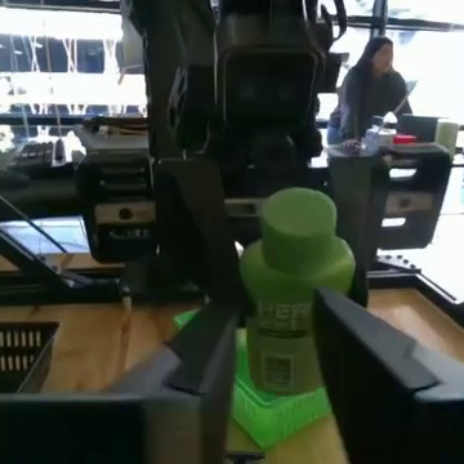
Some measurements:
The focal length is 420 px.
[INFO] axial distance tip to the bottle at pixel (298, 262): 0.5 in
